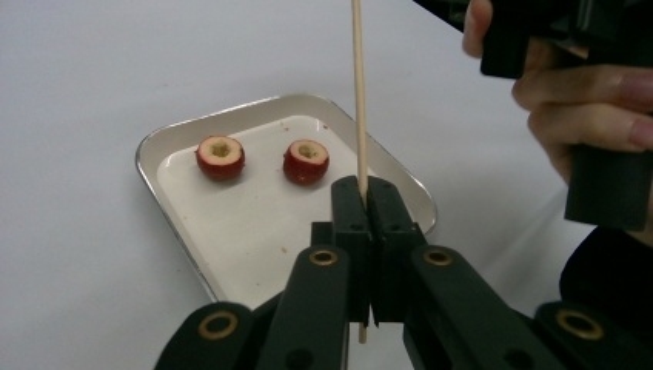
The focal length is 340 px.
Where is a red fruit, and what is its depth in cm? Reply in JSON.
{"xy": [219, 153], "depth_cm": 21.4}
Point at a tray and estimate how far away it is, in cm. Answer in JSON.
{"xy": [239, 219], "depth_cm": 19.9}
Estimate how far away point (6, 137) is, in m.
0.204
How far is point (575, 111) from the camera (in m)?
0.121
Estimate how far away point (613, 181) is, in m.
0.121
